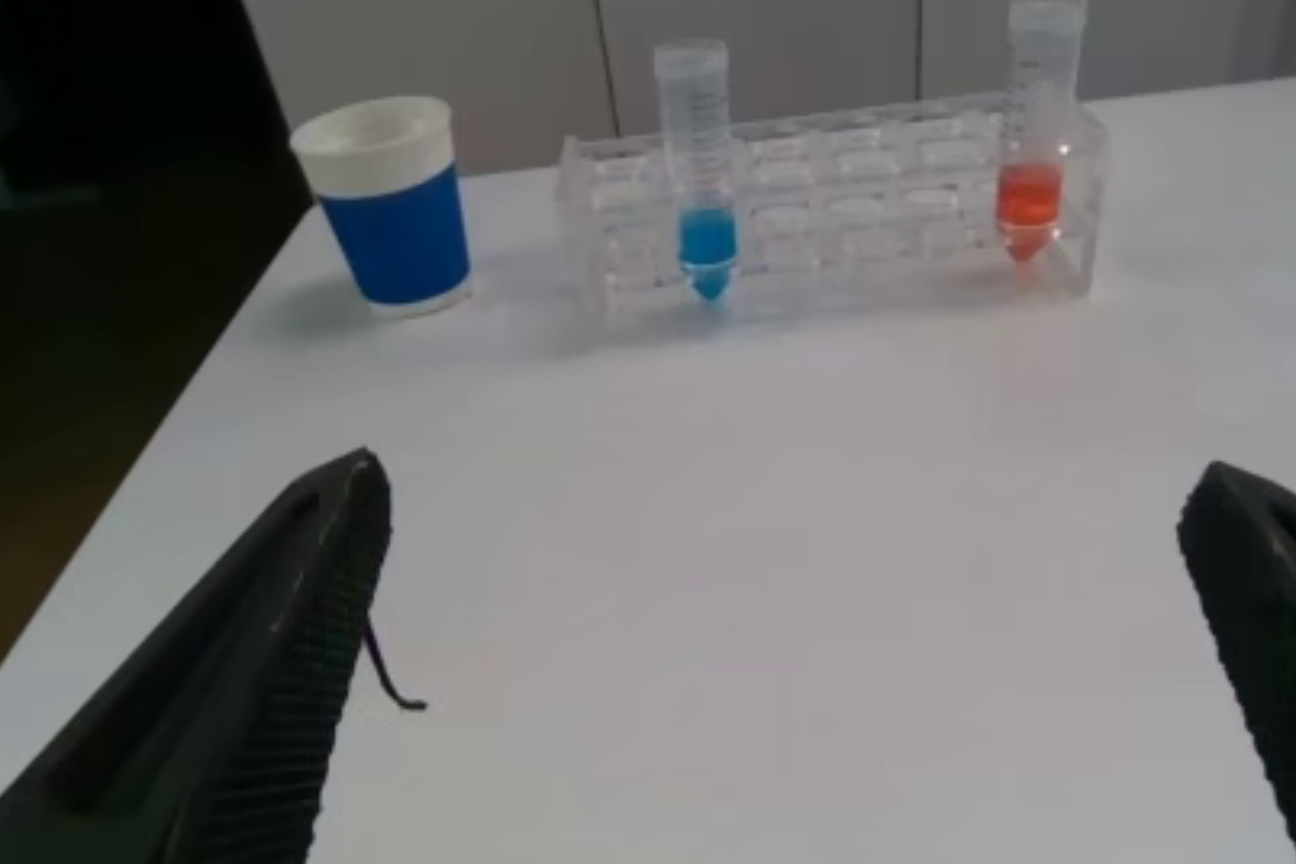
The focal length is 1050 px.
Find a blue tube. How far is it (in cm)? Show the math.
Pixel: (704, 175)
Opposite edges: (690, 40), (704, 300)
Apparent span = √((704 − 690)² + (300 − 40)²) = 260 px
Real span ≈ 11.1 cm
Distance = focal length × real span ÷ apparent span = 1050 × 11.1 ÷ 260 = 44.8 cm
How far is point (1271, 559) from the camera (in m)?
0.100
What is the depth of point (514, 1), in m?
1.232
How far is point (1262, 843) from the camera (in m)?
0.265
